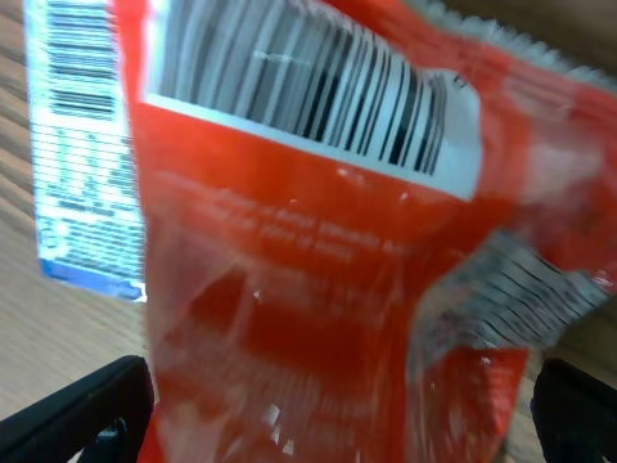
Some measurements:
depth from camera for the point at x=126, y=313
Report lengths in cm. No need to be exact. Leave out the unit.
14
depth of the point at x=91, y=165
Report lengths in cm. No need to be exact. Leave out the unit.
10
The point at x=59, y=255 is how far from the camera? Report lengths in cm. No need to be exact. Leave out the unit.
11
